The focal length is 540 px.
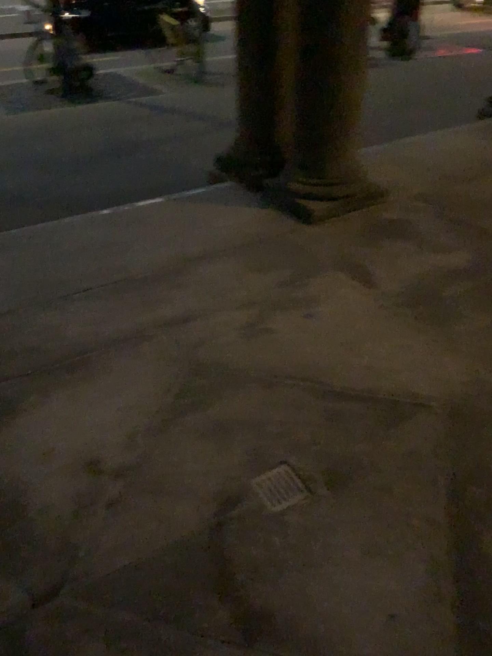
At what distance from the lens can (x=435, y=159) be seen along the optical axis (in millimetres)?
4207

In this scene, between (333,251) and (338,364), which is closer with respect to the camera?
(338,364)

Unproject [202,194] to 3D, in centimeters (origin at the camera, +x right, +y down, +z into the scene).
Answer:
(-30, -88, 378)

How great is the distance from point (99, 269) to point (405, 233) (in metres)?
1.73

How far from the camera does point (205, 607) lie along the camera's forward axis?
4.60 feet

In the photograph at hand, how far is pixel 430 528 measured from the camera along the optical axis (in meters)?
1.58

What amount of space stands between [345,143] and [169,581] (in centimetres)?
262

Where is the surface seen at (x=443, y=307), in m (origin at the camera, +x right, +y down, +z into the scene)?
(0.91, -0.06, 2.50)

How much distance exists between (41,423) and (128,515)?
55cm

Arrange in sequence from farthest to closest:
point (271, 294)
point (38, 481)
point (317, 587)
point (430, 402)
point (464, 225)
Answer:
point (464, 225), point (271, 294), point (430, 402), point (38, 481), point (317, 587)

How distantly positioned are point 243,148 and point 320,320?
1900 mm

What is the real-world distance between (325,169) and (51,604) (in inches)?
105

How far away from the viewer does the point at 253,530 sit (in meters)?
1.59

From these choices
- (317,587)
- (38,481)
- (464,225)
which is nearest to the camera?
(317,587)

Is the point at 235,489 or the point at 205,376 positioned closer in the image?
the point at 235,489

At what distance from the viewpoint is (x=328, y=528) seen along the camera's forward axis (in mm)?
1586

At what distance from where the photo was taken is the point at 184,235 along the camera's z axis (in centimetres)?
320

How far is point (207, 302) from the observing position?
259cm

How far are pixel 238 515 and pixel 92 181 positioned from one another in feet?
11.6

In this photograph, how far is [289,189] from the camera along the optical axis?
335 centimetres

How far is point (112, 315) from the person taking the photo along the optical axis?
252 cm

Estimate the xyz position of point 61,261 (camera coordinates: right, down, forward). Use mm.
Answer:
(-1009, -327, 2986)

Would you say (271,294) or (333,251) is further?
(333,251)
